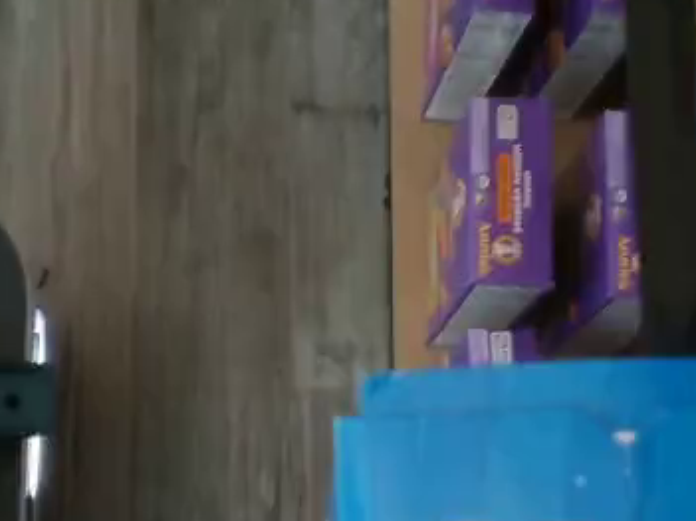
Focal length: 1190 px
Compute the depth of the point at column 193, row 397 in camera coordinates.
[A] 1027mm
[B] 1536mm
[A] 1027mm
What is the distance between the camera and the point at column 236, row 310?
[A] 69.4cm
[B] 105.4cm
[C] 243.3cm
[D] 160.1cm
[B] 105.4cm
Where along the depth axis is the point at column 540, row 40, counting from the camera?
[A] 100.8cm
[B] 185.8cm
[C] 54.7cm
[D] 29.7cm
[A] 100.8cm
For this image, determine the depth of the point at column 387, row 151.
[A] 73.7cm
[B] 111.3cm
[B] 111.3cm
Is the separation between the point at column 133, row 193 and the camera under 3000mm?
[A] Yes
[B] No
[A] Yes
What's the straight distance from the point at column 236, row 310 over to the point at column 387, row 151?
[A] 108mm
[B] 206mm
[B] 206mm
